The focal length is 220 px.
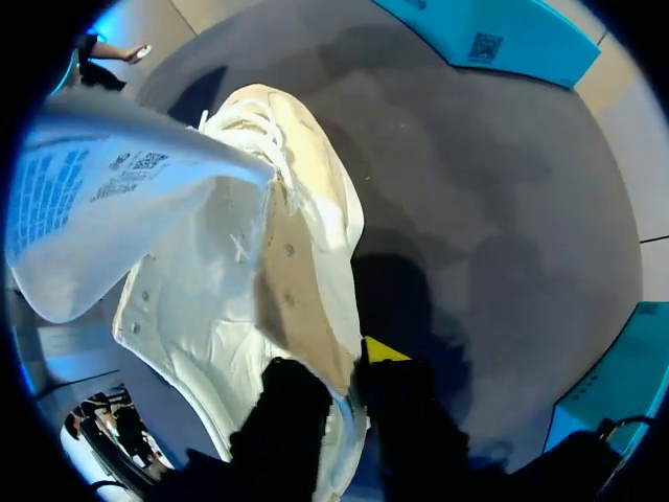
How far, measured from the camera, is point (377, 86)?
0.169 meters

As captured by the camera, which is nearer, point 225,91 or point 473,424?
point 473,424

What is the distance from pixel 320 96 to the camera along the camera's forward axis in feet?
0.571

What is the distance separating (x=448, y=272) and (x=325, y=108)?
180 millimetres

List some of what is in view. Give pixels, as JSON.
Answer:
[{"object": "soft shoe", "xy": [261, 282]}]

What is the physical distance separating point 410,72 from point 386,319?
0.807 feet

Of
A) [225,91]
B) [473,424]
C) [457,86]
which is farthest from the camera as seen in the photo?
[225,91]

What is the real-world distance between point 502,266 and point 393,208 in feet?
0.328

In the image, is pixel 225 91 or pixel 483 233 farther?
pixel 225 91

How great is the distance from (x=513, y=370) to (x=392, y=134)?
234 mm

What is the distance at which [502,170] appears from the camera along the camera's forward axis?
150 millimetres

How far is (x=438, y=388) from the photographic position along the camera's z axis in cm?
14.3

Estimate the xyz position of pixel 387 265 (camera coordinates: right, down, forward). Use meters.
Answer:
(0.027, 0.006, 0.156)

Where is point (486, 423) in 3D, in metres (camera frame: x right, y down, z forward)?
(0.130, 0.157, 0.132)

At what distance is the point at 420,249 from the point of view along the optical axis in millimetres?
154

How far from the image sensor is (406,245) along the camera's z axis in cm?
15.5

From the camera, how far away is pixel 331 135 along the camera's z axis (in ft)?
0.552

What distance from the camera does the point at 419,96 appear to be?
164mm
